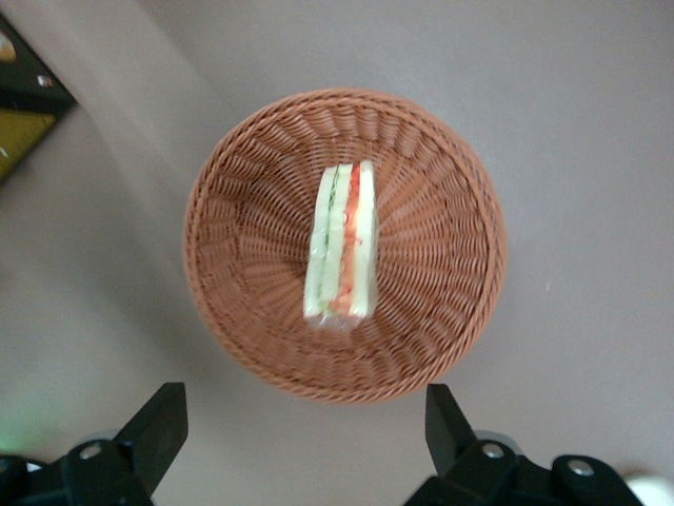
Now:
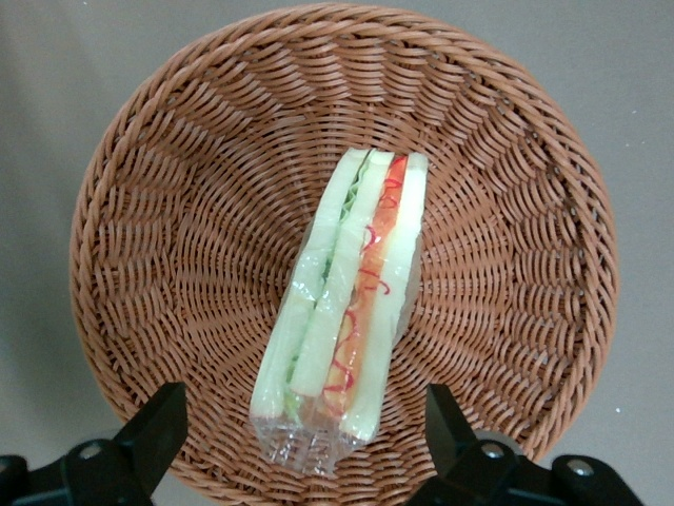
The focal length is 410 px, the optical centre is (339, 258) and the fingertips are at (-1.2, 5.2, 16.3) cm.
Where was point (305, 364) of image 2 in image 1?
[326, 287]
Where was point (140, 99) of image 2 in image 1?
[204, 175]
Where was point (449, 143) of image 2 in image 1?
[385, 147]
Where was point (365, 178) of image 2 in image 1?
[338, 184]
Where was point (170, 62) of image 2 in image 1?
[215, 151]
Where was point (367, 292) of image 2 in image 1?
[349, 246]
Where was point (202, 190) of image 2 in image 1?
[247, 215]
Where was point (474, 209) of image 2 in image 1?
[412, 182]
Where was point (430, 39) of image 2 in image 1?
[350, 100]
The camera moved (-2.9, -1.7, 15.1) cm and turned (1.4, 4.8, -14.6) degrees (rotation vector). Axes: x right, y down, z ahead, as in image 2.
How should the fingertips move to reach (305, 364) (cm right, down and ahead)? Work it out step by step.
In image 1: (326, 287)
Lens distortion: small
With the camera's turn undone = (326, 287) rotated by (-1.4, -4.8, 14.6) degrees = (284, 289)
Disparity in y = 289 - 364 = -75 px
Pixels from centre = 289 - 258 = 31 px
Depth = (focal length * move down - pixels from centre * move ahead) / disparity = (410 * (-1.7) - 31 * 15.1) / (-75) = (-697 - 468.1) / (-75) = -1165.1 / (-75) = 15.5 cm
Right of the camera = (x - centre x) * depth / focal length = (305 - 339) * 15.5 / 410 = -1.3 cm
Down from the camera = (y - centre y) * depth / focal length = (364 - 258) * 15.5 / 410 = 4.0 cm
From the fingertips = (right, down, depth) - fingertips = (-1.3, 4.0, 15.5) - (-1.2, 5.2, 16.3) = (-0.1, -1.2, -0.8) cm
Would closing now pinch that exact spot? maybe
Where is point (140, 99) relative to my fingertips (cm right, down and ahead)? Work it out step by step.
In image 1: (204, 175)
Lens distortion: small
With the camera's turn undone = (204, 175) rotated by (-1.4, -4.8, 14.6) degrees = (191, 147)
Disparity in x = 191 - 140 = 51 px
Pixels from centre = 191 - 339 = -148 px
Depth = (focal length * move right - pixels from centre * move ahead) / disparity = (410 * (-2.9) - (-148) * 15.1) / 51 = (-1189 - (-2234.8)) / 51 = 1045.8 / 51 = 20.5 cm
Right of the camera = (x - centre x) * depth / focal length = (140 - 339) * 20.5 / 410 = -9.9 cm
Down from the camera = (y - centre y) * depth / focal length = (99 - 258) * 20.5 / 410 = -8.0 cm
From the fingertips = (right, down, depth) - fingertips = (-9.9, -8.0, 20.5) - (-1.2, 5.2, 16.3) = (-8.7, -13.2, 4.2) cm
Would closing now pinch that exact spot? no
